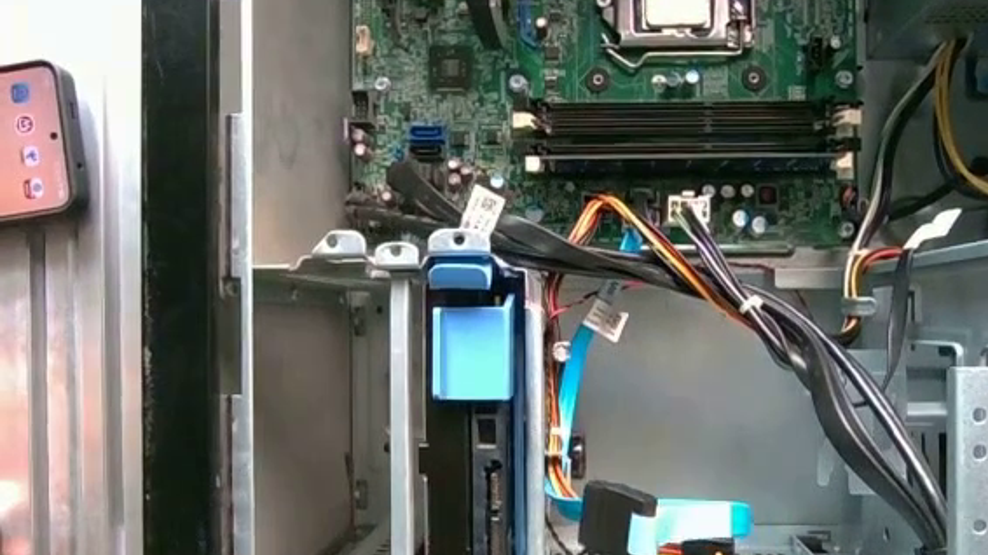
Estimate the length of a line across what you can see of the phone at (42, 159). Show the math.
Real span: about 7.8 cm
Endpoints: (42, 61), (42, 215)
Span in pixels = 215 - 61 = 154 px
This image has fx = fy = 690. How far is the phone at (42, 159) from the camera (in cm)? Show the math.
Depth = focal length * real span / span in pixels = 690 * 7.8 / 154 = 34.9 cm
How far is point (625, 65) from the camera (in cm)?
33.0
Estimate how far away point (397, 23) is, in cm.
33.5
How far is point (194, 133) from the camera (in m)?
0.178
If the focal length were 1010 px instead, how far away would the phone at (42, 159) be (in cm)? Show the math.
Depth = focal length * real span / span in pixels = 1010 * 7.8 / 154 = 51.2 cm
